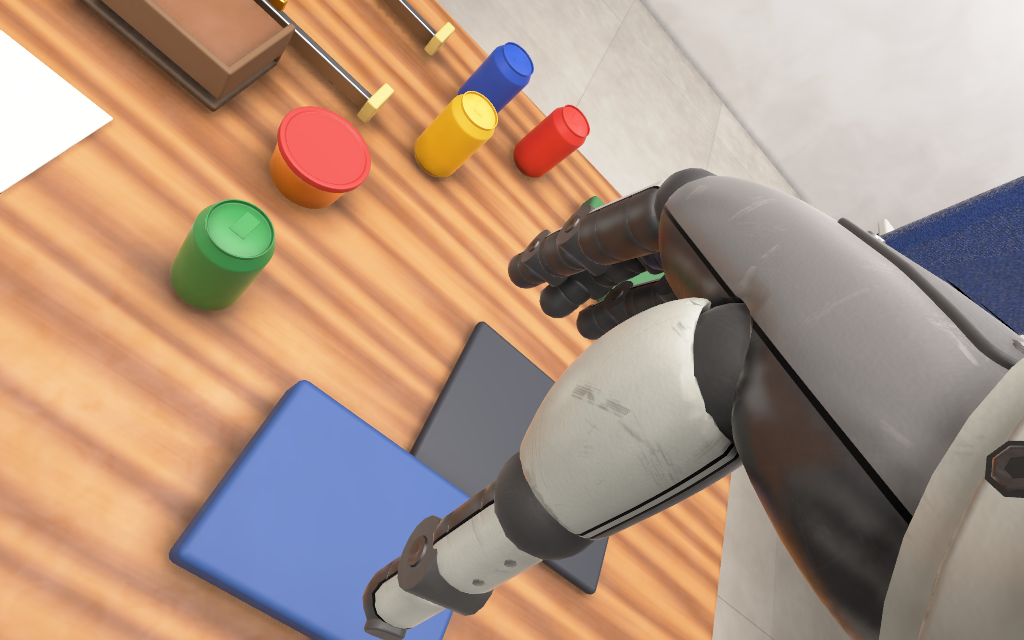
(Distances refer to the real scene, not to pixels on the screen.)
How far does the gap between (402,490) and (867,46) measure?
11.901 ft

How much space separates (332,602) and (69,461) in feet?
0.780

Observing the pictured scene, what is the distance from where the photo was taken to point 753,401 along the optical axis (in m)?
0.067

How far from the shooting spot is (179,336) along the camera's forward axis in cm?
55.0

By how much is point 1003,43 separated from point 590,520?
4.003m

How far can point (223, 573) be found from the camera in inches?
18.45

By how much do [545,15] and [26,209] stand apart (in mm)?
2549

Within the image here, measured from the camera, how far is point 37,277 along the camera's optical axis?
49.7cm

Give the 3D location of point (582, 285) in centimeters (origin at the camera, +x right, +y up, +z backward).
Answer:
(2.1, 1.0, -18.1)

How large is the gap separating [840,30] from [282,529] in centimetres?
368.5

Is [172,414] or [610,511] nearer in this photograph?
[610,511]

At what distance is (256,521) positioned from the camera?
0.496 meters

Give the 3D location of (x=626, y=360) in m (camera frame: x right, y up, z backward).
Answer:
(0.015, -0.005, -0.079)

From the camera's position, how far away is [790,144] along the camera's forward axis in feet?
12.007

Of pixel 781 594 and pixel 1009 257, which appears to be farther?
pixel 781 594

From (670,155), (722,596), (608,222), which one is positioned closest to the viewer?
(608,222)

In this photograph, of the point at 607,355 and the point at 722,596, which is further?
the point at 722,596

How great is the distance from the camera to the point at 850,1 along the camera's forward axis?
3039 mm

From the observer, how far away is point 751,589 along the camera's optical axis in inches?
84.72

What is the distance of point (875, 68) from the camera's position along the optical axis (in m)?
3.215

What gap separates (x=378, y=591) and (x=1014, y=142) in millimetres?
4293

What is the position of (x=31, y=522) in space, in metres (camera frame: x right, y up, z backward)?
(-0.356, -0.150, -0.442)

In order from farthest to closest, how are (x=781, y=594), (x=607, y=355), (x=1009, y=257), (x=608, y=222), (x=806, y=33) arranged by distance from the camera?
(x=806, y=33) → (x=781, y=594) → (x=1009, y=257) → (x=608, y=222) → (x=607, y=355)
